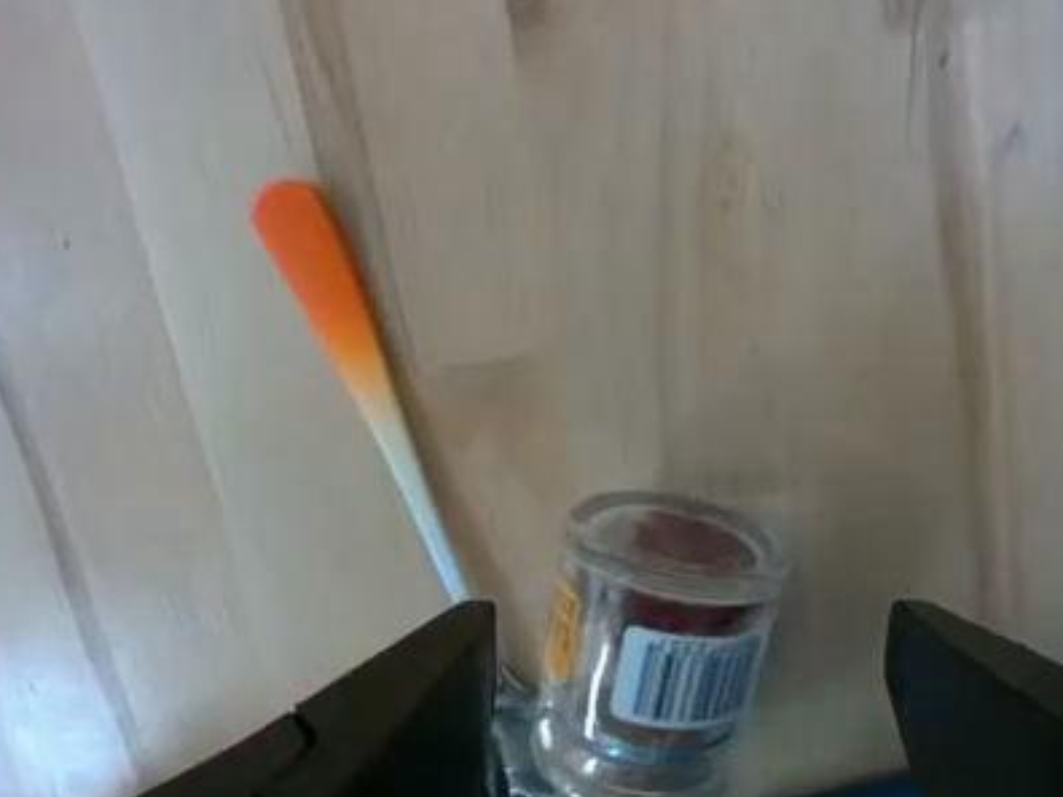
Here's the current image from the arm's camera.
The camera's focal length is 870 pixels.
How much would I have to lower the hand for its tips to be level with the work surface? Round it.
7 cm
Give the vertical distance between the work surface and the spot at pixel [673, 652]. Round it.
4 cm
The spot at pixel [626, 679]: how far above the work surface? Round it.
4 cm
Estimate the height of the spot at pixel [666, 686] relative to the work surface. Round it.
4 cm
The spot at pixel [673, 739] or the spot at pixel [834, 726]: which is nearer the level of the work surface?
the spot at pixel [834, 726]
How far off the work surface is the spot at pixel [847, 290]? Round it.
0 cm
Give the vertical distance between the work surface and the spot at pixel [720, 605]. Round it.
4 cm
